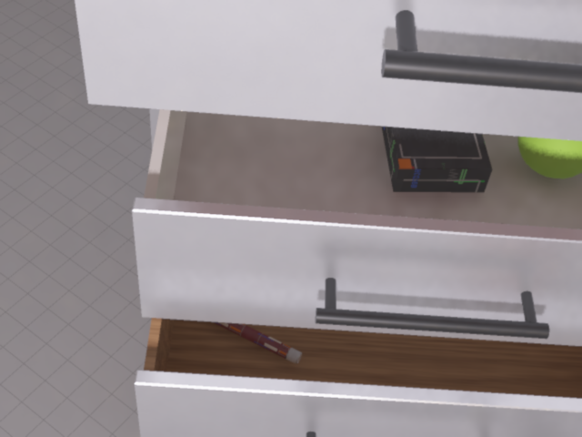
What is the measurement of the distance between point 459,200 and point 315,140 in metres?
0.139

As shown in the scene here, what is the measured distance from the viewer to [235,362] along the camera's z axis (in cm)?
80.4

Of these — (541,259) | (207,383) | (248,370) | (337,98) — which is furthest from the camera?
(248,370)

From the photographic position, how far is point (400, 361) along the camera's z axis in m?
0.817

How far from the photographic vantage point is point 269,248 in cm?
59.7

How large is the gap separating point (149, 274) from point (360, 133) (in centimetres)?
27.2

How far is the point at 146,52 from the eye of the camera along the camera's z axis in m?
0.382

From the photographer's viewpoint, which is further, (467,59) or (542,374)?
(542,374)

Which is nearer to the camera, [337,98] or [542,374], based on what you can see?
[337,98]

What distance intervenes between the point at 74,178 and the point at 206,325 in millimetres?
245

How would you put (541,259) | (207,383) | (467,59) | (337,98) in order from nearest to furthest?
(467,59)
(337,98)
(541,259)
(207,383)

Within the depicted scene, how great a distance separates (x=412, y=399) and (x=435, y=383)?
0.156m

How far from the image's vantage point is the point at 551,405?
0.661 m

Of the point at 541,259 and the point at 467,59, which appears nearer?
the point at 467,59

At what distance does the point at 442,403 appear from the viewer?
656 millimetres

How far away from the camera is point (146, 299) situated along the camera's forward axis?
647 mm

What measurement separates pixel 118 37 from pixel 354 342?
50.7 cm

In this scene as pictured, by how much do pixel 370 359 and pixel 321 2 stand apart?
510mm

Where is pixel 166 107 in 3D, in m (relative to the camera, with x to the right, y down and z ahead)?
(-0.057, -0.051, 0.406)

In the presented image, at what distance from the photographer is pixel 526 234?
1.912 ft

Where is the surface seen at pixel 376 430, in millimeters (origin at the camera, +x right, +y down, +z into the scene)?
(66, 165, 691)

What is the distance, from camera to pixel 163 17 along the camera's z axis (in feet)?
1.207

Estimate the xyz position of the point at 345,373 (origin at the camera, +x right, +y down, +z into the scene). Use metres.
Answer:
(0.049, 0.141, 0.805)
